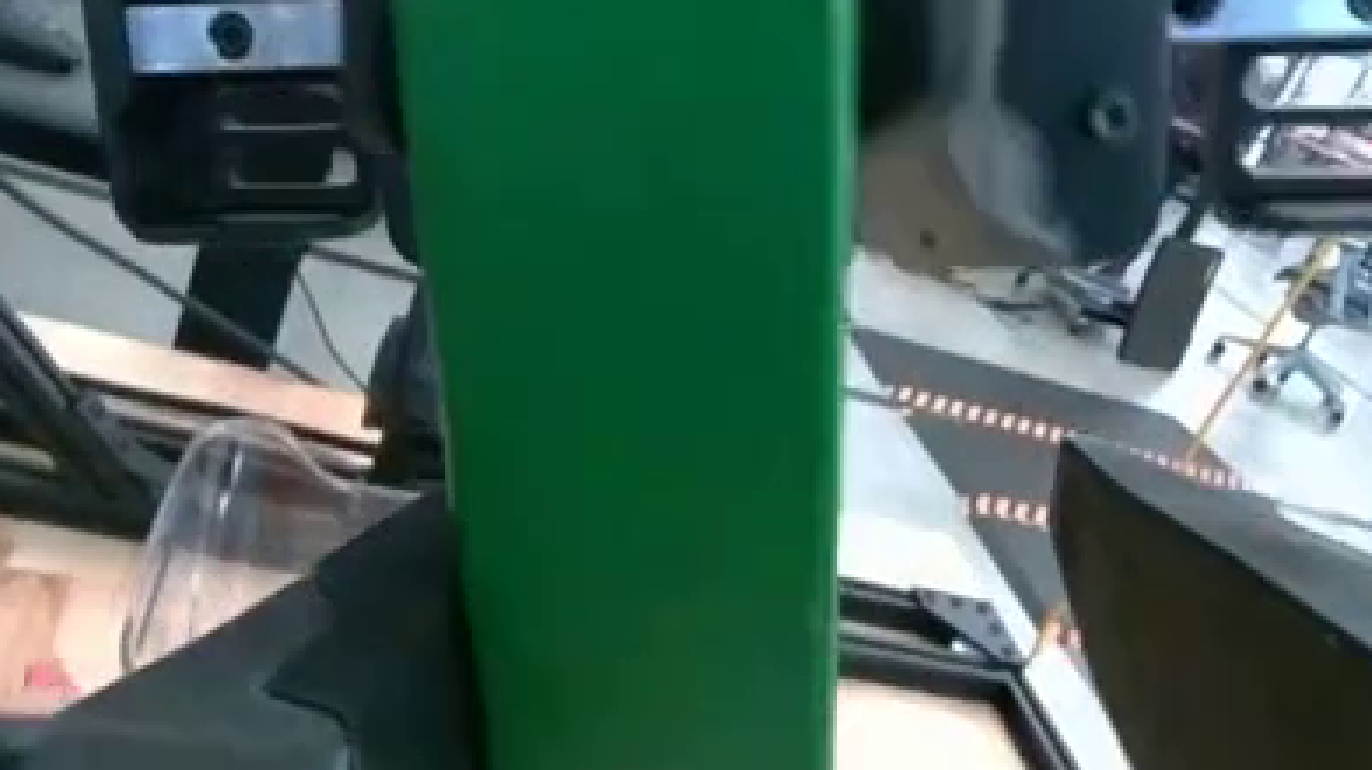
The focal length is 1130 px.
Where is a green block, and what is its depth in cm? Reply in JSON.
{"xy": [631, 71], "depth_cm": 6.2}
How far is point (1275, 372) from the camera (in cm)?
499.4
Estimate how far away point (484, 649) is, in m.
0.075
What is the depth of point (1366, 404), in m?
4.967
